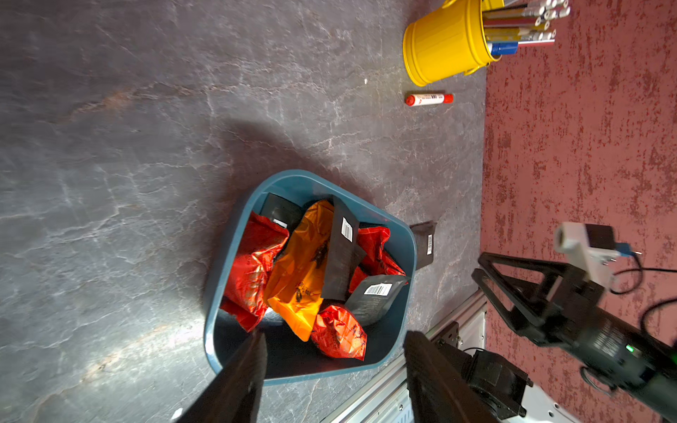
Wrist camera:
Prompt: What's the distance to point 595,177 from the camera position? Report lengths in meters. A rough figure will do.
Response: 0.52

Prompt: Is point 117,187 more remote from the camera than point 300,147? Return a boolean.
Response: false

Prompt: In terms of distance from the camera, by what margin does point 441,173 exceed point 330,78? Report lengths in meters. A rough figure will do.
Response: 0.20

Prompt: Estimate the true distance between point 300,147 and point 117,187. Report lengths in meters. A rough figure will do.
Response: 0.16

Prompt: At what distance from the camera does point 285,247 appear? Report lengths in meters. A rough figure will do.
Response: 0.26

Prompt: How far is point 602,36 from me, looking through this camera? Report lengths in meters. A rough figure will do.
Response: 0.49

